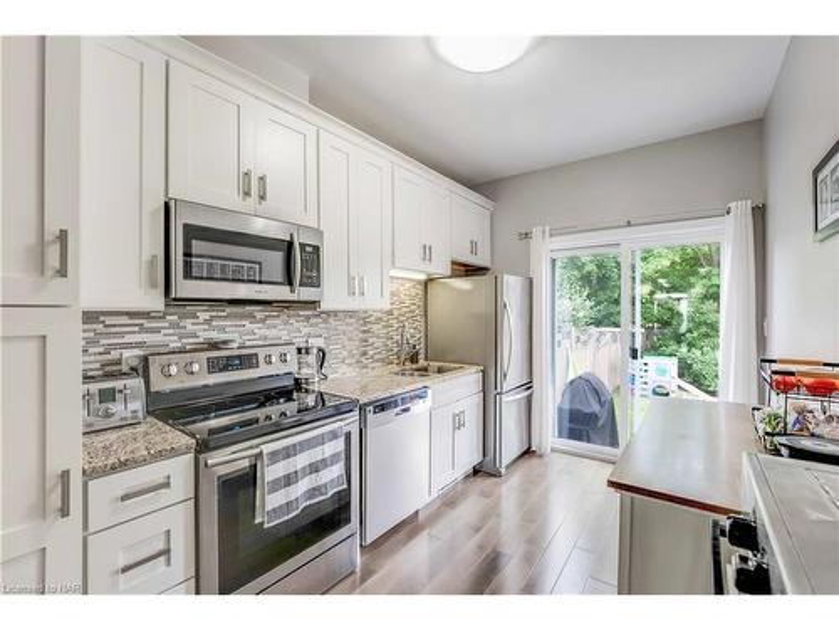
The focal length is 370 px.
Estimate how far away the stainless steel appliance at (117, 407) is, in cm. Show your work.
Edge pixels: (82, 404), (145, 404)
Real size: about 24.9 cm
Apparent size = 145 - 82 = 63 px
Distance = focal length * real size / apparent size = 370 * 24.9 / 63 = 146.2 cm
